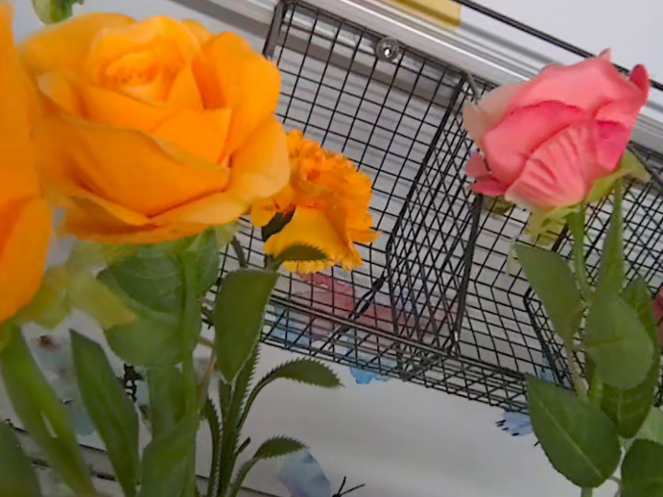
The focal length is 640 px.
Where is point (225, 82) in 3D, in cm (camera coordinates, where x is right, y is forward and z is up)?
(-2.7, 17.4, 4.2)

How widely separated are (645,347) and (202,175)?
0.540 ft

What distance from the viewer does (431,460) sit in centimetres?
58.3

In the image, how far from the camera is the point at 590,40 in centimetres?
38.9

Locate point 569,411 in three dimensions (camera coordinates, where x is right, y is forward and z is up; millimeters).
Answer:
(100, 267, -63)

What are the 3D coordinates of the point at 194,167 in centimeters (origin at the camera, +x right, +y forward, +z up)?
(-3.3, 16.4, 1.9)

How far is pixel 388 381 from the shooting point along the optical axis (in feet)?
1.77

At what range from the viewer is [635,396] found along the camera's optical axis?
25.2cm

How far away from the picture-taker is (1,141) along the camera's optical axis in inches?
4.09

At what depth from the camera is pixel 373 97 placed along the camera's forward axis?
39.5 cm

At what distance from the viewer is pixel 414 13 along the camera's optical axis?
0.38m

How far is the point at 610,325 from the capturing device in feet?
0.79

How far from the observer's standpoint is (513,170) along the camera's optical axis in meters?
0.24
